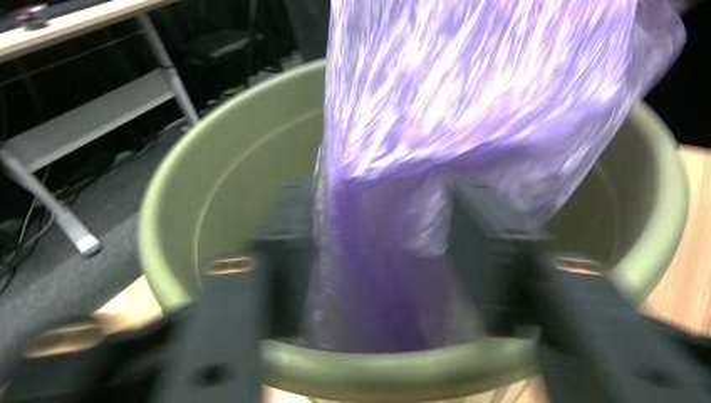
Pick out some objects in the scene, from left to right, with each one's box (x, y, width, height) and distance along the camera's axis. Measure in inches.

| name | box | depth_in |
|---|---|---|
| white desk | [0, 0, 200, 255] | 58.2 |
| green plastic bowl | [138, 60, 550, 341] | 7.8 |

